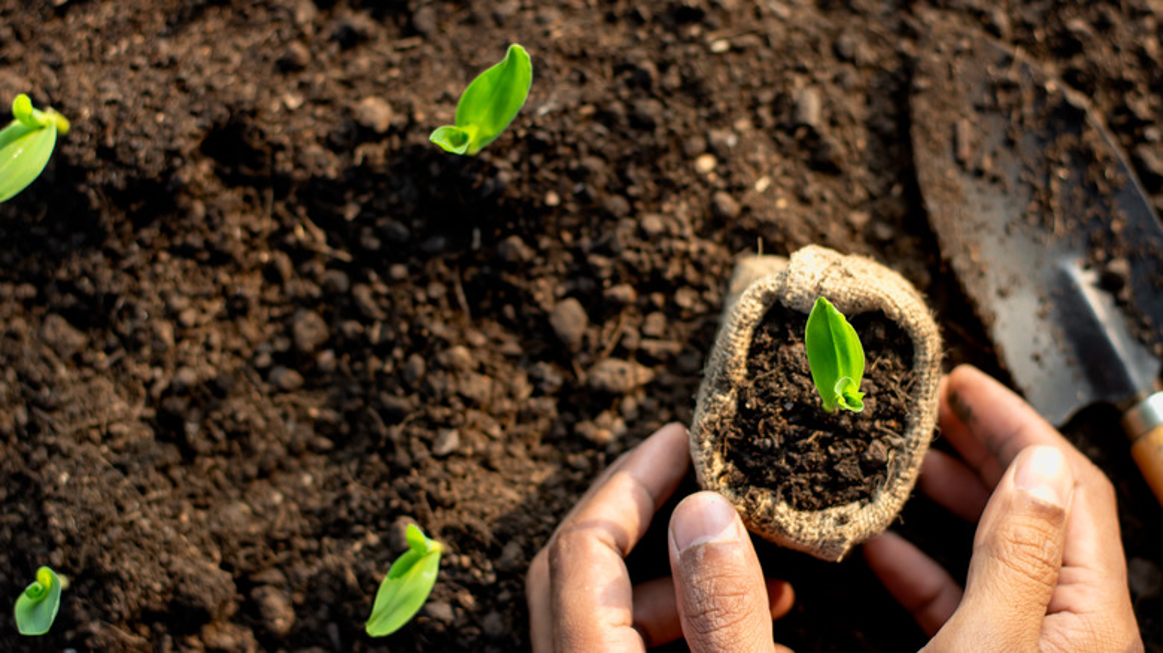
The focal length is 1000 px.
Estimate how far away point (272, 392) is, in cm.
34.4
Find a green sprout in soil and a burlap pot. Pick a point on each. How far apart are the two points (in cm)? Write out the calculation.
Green sprout in soil: at (835, 358), depth: about 25.6 cm
Burlap pot: at (732, 371), depth: about 28.7 cm
Difference across the image: about 2.2 cm
Depth difference = 28.7 - 25.6 = 3.1 cm
Straight-line distance = sqrt(difference across the image^2 + depth difference^2) = sqrt(2.2^2 + 3.1^2) = 3.8 cm
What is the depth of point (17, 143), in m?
0.304
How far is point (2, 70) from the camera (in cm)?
34.7
